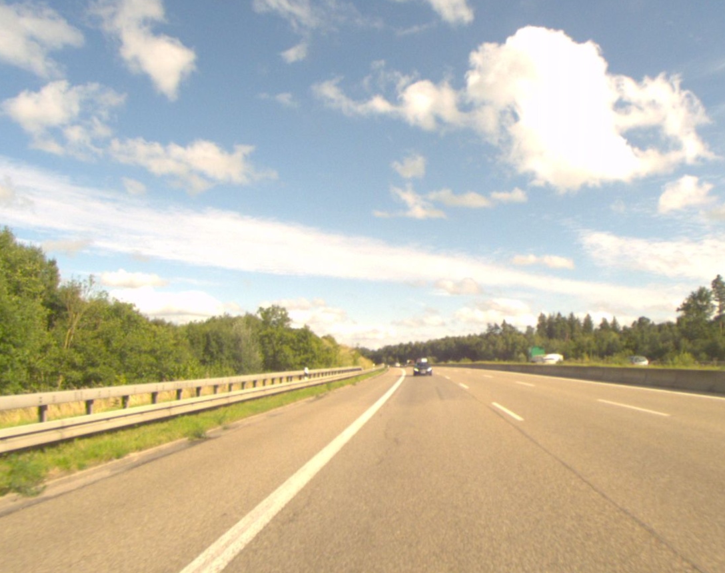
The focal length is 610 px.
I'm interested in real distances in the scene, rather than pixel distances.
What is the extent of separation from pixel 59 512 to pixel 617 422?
1122 cm

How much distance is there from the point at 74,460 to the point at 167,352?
3790cm

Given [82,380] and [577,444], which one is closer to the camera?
[577,444]

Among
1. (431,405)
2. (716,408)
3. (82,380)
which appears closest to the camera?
(716,408)

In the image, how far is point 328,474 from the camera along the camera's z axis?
8.68 metres

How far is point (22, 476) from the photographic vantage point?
8071mm

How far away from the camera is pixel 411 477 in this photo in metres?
8.27

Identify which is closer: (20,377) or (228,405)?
(228,405)

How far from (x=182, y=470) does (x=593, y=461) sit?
651 cm

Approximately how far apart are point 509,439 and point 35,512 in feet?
25.5

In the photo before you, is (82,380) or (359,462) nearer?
(359,462)

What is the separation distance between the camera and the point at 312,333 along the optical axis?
64.9 m

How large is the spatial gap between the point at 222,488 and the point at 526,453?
16.0ft

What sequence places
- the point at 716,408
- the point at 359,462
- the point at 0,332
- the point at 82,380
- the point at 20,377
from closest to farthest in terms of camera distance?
the point at 359,462 < the point at 716,408 < the point at 0,332 < the point at 20,377 < the point at 82,380

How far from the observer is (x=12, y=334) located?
28934mm

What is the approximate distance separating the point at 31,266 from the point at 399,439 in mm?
33424

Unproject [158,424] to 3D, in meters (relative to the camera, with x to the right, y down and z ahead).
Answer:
(-4.42, 3.15, 13.82)

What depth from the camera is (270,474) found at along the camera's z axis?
9.13 m

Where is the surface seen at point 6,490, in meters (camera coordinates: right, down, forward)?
(-4.39, 2.60, 7.87)

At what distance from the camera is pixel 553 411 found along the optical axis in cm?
1633

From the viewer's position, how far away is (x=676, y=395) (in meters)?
20.1

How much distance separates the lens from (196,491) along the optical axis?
812 centimetres

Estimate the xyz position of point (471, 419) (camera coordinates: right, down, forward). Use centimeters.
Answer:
(294, 349, 1527)
